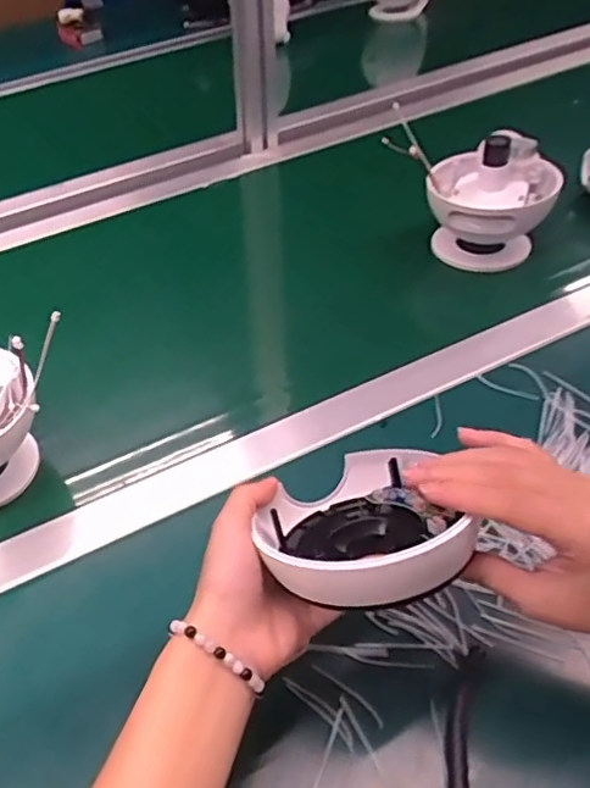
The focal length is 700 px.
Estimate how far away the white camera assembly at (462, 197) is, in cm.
68.6
